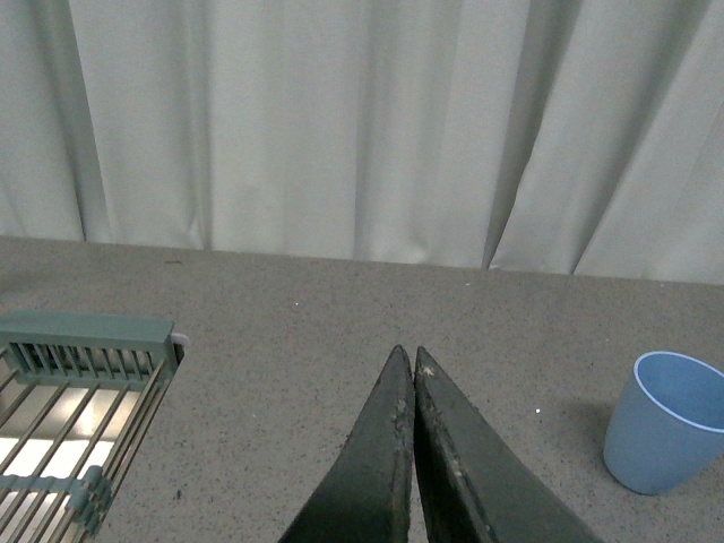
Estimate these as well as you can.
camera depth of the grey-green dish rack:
18.0in
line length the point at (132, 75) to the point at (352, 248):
14.1in
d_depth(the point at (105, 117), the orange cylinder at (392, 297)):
orange cylinder not found
